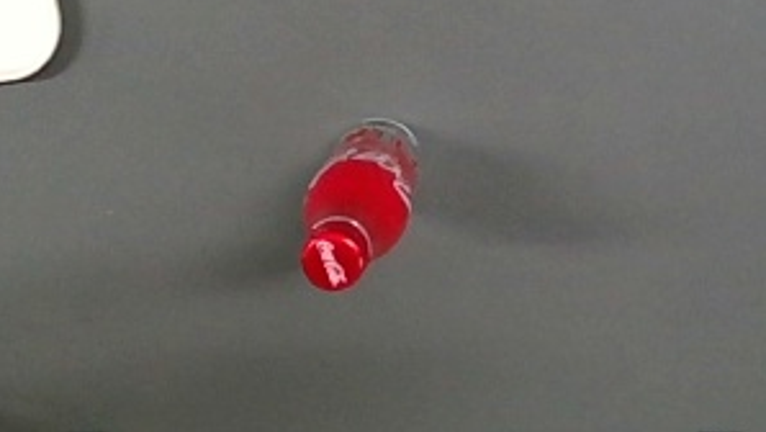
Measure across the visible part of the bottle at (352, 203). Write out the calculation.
Real size ≈ 5.1 cm
Edge pixels: (308, 195), (409, 214)
Size in the image = √((409 - 308)² + (214 - 195)²) = 103 px
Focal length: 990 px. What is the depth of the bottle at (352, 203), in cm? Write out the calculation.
Depth = focal length × real size / size in the image = 990 × 5.1 / 103 = 49.0 cm
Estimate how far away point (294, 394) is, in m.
0.637
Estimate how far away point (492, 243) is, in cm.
61.5
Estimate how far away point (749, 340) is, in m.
0.623
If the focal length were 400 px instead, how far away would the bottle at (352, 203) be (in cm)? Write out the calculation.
Depth = focal length × real size / size in the image = 400 × 5.1 / 103 = 19.8 cm
